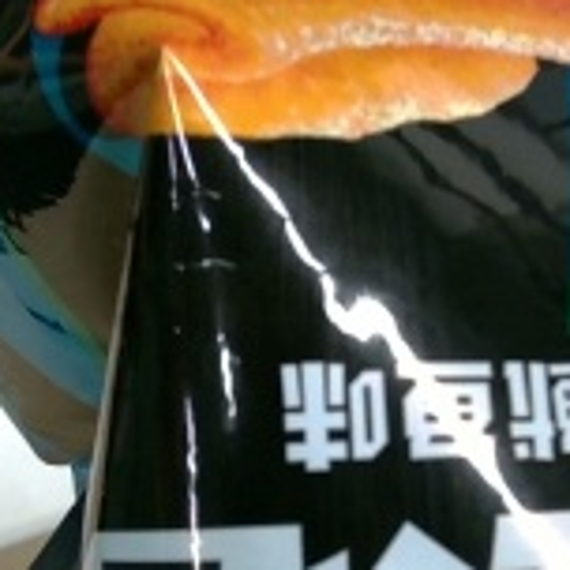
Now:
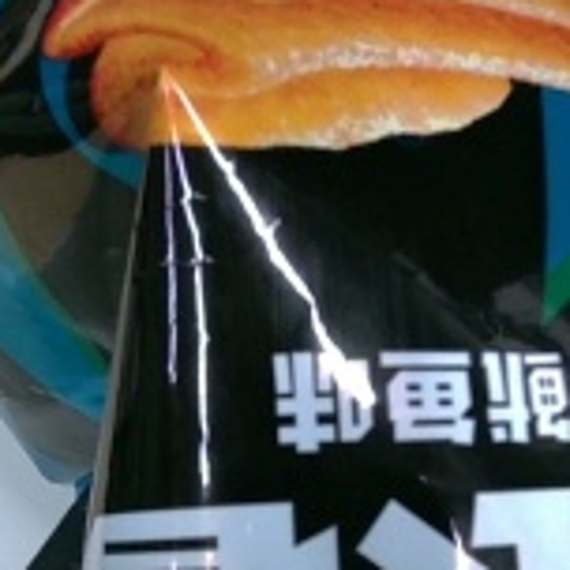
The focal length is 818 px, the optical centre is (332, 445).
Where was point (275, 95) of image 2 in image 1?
moved
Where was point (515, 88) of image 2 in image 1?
moved
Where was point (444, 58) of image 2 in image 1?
moved
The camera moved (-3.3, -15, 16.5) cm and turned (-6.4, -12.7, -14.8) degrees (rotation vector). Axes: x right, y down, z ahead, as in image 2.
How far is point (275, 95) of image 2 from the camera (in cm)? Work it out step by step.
In image 1: it moved, so can't triangulate
Depth ≈ 6.3 cm
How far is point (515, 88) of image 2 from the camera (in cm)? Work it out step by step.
In image 1: it moved, so can't triangulate
Depth ≈ 6.6 cm
